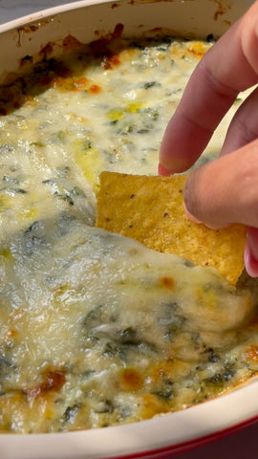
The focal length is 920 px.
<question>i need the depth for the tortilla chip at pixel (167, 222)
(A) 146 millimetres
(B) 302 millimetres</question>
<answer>B</answer>
